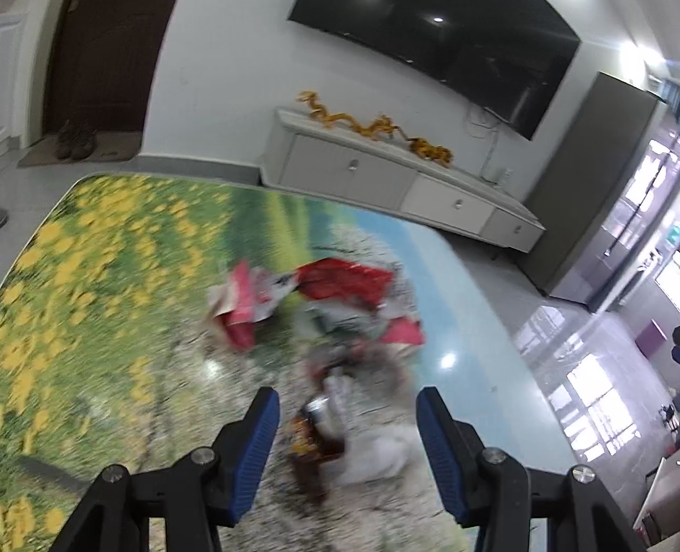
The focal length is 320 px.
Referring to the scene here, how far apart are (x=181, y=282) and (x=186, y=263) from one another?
26 mm

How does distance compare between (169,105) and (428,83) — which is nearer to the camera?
(169,105)

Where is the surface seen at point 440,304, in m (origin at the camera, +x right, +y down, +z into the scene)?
(0.123, 0.034, 0.378)

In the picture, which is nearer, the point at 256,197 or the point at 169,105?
the point at 256,197

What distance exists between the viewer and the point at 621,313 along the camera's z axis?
2894 mm

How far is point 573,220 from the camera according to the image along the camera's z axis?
1.722 meters

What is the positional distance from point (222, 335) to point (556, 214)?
232.4 cm

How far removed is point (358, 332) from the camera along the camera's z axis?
0.260 meters

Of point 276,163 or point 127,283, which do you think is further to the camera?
point 276,163

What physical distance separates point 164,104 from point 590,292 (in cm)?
317.0

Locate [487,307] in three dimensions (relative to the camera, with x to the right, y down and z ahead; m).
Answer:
(0.211, 0.041, 0.422)

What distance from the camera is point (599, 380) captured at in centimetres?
139.5

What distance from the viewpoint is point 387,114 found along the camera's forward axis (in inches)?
56.96

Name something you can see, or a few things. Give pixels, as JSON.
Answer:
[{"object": "dark wrapper", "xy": [314, 441]}]

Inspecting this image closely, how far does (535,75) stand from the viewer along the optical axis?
1.348 metres

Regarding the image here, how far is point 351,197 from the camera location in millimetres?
1408

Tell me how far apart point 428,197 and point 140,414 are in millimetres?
1554

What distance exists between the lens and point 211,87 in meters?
1.158
